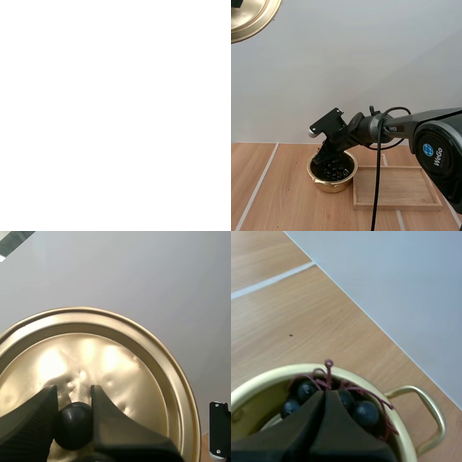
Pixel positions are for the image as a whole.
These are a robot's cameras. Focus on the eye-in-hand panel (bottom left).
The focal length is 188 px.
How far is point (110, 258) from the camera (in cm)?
44.1
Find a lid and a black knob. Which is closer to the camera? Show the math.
Lid: at (129, 389), depth ≈ 14.4 cm
Black knob: at (74, 426), depth ≈ 11.1 cm
Compare the depths: 11.1 < 14.4
Closer: black knob
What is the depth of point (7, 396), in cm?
14.2
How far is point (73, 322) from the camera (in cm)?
14.6
